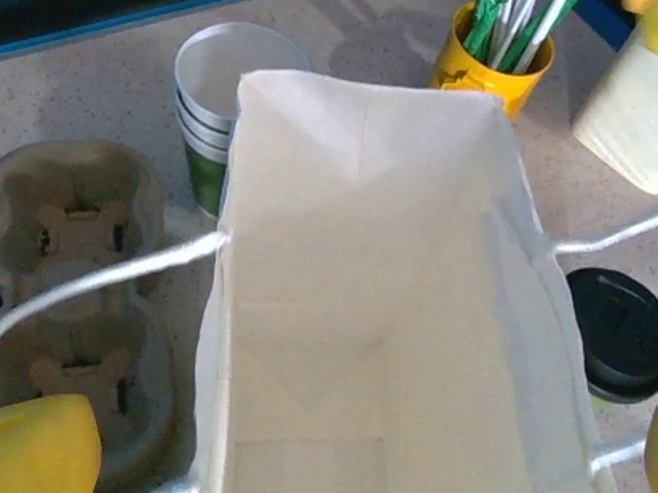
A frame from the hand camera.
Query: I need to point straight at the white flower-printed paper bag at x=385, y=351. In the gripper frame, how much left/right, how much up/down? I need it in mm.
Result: 11 millimeters to the right, 229 millimeters down
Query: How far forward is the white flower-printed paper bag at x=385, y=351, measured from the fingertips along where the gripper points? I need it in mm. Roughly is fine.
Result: 289 millimeters
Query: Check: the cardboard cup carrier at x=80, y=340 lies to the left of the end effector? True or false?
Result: True
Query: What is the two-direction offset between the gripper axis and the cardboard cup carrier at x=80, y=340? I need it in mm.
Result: 170 millimeters to the left, 164 millimeters down
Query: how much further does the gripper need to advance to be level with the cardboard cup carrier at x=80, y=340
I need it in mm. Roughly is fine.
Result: 218 millimeters
